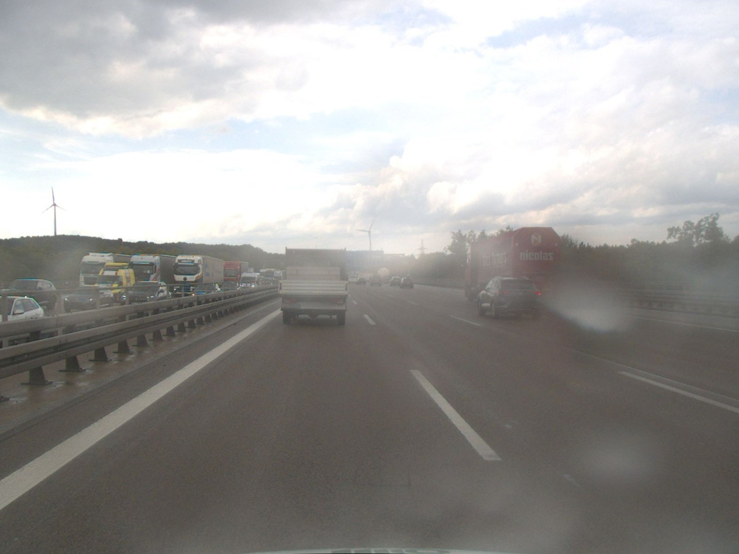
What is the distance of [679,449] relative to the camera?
6.56 m

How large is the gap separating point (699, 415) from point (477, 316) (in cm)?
1955

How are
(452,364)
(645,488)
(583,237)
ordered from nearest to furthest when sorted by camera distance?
1. (645,488)
2. (452,364)
3. (583,237)

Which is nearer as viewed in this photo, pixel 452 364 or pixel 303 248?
pixel 452 364

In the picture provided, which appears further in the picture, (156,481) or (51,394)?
(51,394)

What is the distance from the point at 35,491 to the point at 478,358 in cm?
969

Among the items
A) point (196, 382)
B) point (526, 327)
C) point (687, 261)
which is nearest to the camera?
point (196, 382)

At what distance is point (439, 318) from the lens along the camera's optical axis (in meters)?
26.4

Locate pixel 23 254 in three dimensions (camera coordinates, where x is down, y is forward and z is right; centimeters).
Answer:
(-215, 7419, -3484)

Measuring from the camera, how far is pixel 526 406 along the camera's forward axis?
8711 mm

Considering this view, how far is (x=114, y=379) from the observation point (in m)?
10.1

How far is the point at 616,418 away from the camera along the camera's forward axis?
316 inches

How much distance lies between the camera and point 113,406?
819cm

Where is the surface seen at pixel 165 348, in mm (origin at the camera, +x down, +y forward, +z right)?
(1305, 14273, -3938)

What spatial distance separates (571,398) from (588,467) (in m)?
3.40

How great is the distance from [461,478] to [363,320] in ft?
63.4

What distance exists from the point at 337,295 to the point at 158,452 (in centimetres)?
1461

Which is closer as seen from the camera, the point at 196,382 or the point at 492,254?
the point at 196,382

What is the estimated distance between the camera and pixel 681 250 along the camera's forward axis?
230 ft

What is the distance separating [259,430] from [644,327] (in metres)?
18.5

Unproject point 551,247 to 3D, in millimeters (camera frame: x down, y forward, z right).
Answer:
(-1414, 37855, 9191)

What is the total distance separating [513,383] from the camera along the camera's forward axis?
34.2 feet

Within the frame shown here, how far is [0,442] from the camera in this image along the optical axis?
6366mm
